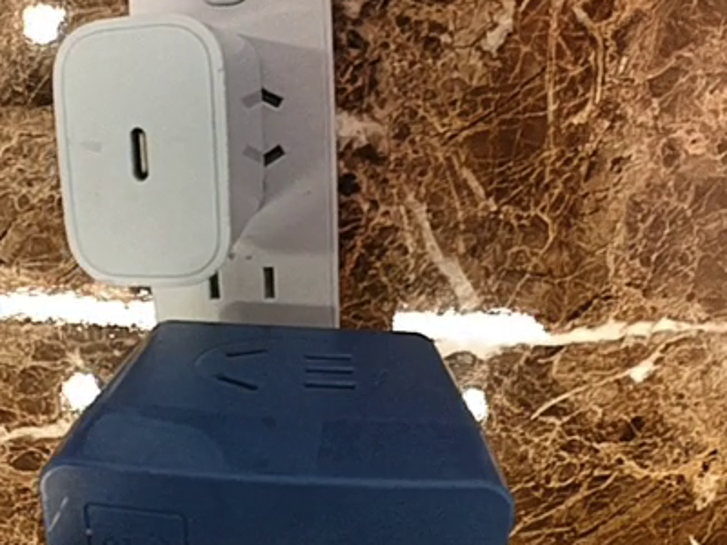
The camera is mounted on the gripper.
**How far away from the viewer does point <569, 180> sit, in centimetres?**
It's about 16.2 cm away.

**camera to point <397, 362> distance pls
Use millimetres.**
Around 108 mm.

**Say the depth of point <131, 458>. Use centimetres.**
6.9 cm from the camera.

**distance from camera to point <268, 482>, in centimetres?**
Maybe 6.8 cm.

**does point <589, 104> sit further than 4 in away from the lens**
Yes

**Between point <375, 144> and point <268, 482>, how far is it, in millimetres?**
~107 mm

